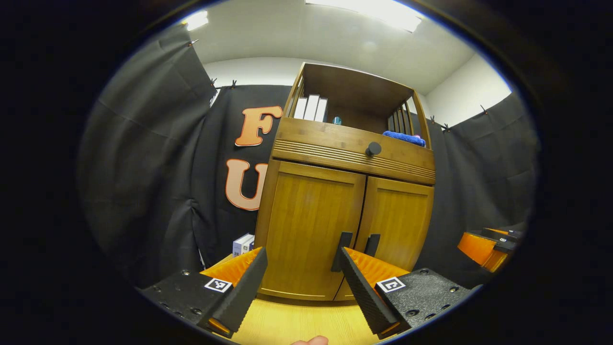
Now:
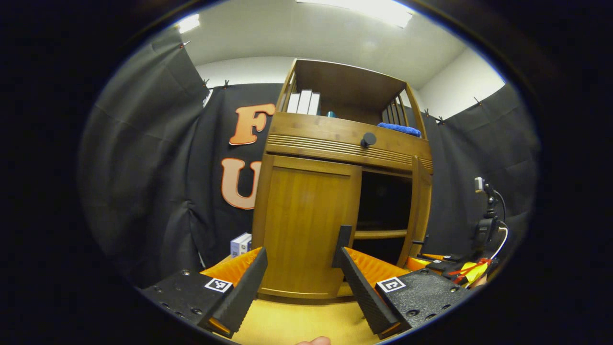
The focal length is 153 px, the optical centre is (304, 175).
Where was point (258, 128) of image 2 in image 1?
[264, 130]
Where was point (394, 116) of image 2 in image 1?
[400, 123]
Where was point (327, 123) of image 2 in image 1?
[334, 130]
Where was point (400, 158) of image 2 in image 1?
[404, 168]
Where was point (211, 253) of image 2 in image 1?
[212, 251]
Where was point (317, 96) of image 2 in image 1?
[324, 101]
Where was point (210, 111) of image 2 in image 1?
[216, 111]
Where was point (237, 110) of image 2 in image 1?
[244, 111]
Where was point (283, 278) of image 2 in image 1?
[283, 279]
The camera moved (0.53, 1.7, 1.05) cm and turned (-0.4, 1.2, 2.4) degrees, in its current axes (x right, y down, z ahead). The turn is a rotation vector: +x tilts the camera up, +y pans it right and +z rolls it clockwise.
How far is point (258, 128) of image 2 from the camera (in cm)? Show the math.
Match in image 1: (264, 130)
Lens distortion: too large to triangulate
Estimated depth ~ 87.8 cm
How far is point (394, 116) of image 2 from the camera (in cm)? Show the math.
Match in image 1: (400, 123)
Lens distortion: too large to triangulate
Estimated depth ~ 68.6 cm
